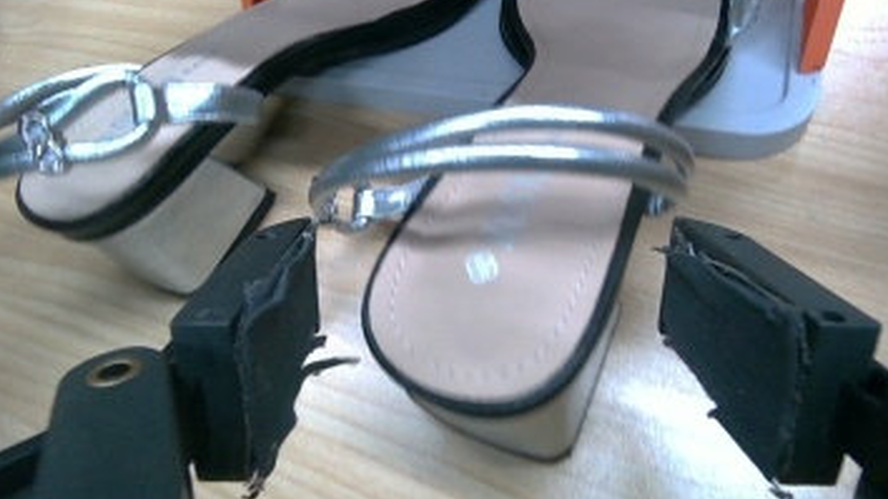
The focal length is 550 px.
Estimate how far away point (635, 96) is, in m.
0.166
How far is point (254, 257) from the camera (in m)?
0.084
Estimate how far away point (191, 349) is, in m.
0.066
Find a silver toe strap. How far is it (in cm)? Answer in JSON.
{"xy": [43, 106], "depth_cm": 13.5}
